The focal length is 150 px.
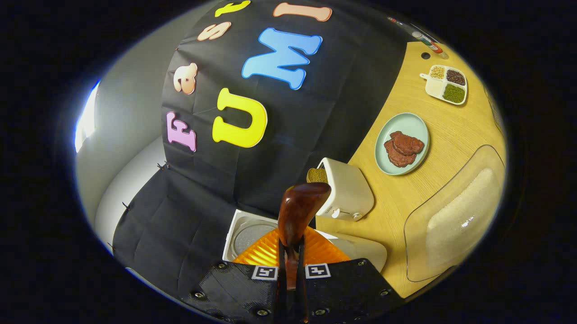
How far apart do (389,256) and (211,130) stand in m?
0.965

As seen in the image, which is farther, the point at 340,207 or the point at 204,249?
the point at 204,249

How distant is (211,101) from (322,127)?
1.930 feet

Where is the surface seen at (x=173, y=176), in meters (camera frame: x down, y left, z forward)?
(0.109, 0.964, 0.915)

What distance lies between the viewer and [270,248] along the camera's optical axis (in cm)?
9.1

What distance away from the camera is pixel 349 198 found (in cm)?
36.6

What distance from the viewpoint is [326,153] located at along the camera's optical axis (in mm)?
687

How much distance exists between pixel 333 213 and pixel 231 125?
25.64 inches

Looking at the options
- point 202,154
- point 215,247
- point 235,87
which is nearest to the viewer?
point 235,87

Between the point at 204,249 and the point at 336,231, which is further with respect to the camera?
the point at 204,249

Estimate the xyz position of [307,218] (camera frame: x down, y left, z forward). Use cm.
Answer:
(4.1, -1.2, 9.0)

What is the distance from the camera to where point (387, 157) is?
374 millimetres

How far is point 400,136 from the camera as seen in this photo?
32.2 centimetres

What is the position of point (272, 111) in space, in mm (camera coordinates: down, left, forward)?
(-273, 77, 610)

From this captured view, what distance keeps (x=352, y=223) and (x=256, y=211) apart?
73.5 cm

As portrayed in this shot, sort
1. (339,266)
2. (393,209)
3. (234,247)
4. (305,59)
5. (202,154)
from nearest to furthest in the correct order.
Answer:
(339,266)
(393,209)
(234,247)
(305,59)
(202,154)

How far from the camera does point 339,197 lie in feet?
1.177

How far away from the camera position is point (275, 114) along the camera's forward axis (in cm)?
61.8

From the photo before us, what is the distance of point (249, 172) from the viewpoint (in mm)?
822

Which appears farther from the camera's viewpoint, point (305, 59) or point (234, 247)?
point (305, 59)

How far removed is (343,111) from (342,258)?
615mm

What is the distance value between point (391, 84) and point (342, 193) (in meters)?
0.574

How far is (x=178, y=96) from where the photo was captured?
23.55 inches
